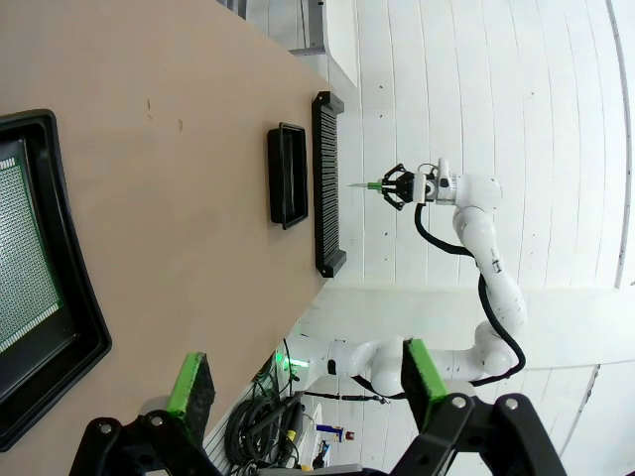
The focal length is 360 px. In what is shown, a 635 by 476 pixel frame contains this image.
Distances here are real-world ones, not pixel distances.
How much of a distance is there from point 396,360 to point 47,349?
0.924 metres

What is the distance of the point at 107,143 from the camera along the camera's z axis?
267 mm

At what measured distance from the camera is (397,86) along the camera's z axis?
1908 mm

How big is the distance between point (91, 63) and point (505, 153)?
2068mm

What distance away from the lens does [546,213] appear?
182.1 centimetres

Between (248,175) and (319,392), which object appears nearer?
(248,175)

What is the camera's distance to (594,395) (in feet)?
6.100

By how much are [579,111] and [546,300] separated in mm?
1172

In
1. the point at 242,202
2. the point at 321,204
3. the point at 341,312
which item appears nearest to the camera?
the point at 242,202

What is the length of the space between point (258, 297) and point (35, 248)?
1.353 feet

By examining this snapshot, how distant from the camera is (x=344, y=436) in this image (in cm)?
123.4

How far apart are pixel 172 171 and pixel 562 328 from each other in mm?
2337

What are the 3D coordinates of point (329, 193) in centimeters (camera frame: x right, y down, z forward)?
(3.6, -12.8, 94.7)

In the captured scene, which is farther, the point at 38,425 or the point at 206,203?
the point at 206,203

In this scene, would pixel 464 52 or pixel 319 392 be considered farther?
pixel 319 392

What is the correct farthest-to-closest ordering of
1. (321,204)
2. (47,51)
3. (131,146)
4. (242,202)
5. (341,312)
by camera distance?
(341,312)
(321,204)
(242,202)
(131,146)
(47,51)

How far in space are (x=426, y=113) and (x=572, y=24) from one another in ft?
3.908

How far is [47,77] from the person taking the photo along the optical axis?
19.3 cm

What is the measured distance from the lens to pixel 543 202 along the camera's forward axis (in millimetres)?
1813

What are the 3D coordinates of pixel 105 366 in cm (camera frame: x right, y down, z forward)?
(-18.7, 11.0, 26.8)

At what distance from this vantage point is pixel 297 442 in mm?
1125

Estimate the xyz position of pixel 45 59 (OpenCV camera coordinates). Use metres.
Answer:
(-0.202, -0.137, 0.186)

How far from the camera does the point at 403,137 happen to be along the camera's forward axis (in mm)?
1967
